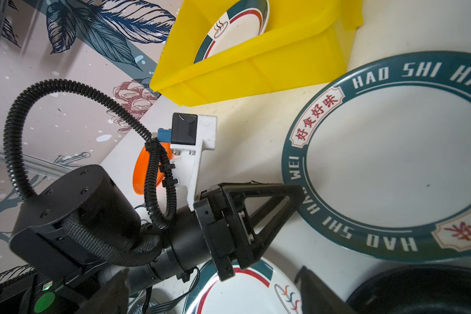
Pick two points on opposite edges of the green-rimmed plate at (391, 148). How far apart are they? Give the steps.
True size: about 17.7 cm
Edges: (389, 57), (389, 259)
Size in the image = 259 - 57 = 202 px
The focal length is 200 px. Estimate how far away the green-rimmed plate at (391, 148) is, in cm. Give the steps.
Depth = focal length * true size / size in the image = 200 * 17.7 / 202 = 17.5 cm
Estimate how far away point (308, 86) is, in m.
0.273
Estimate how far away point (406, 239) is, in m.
0.153
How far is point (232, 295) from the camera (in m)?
0.243
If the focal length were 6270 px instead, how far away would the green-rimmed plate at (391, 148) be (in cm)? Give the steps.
Depth = focal length * true size / size in the image = 6270 * 17.7 / 202 = 549.4 cm
